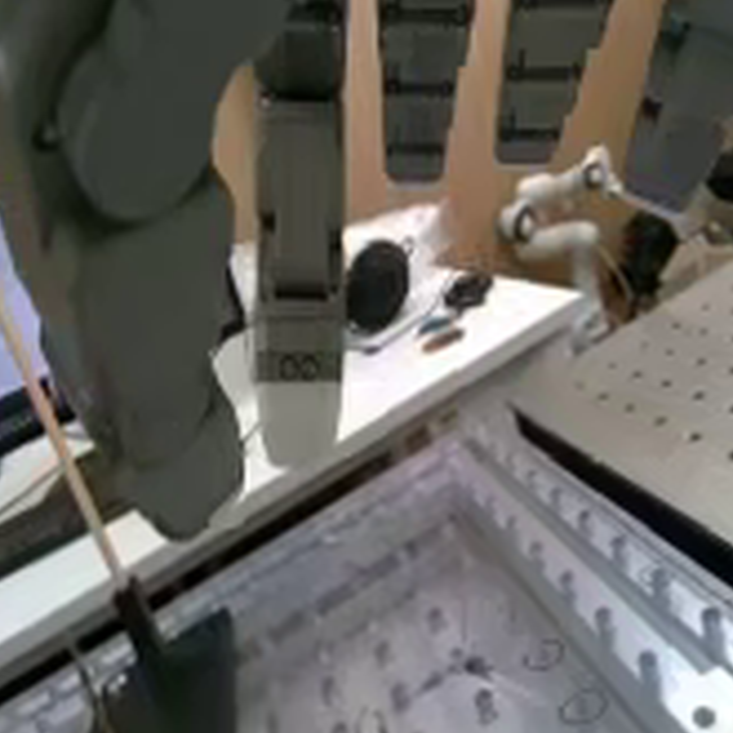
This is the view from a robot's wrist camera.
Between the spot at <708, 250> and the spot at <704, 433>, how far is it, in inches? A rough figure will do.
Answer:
I get 85 in.
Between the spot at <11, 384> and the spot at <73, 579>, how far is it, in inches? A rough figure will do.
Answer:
I get 15 in.
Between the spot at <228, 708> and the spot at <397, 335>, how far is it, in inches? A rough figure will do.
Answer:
I get 26 in.
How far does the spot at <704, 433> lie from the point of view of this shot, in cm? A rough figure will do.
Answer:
Approximately 28 cm.
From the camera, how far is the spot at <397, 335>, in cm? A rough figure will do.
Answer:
It's 91 cm away.
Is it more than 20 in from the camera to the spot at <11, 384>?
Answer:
Yep.
